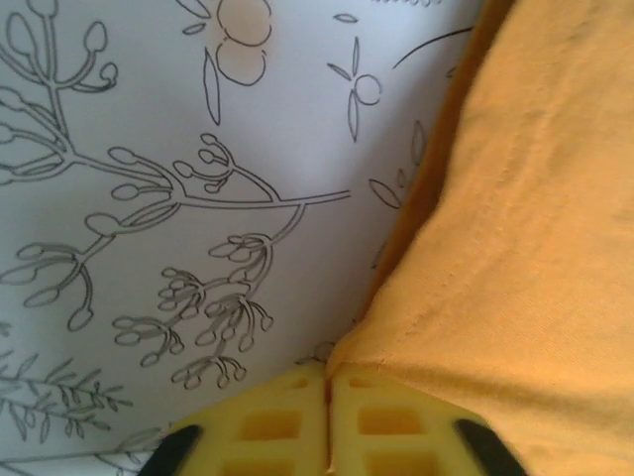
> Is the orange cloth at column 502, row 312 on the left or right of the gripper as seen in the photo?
right
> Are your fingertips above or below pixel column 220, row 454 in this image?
above
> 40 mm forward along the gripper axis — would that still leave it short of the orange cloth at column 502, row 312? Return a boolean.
false
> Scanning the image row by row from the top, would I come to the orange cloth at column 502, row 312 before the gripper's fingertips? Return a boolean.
true
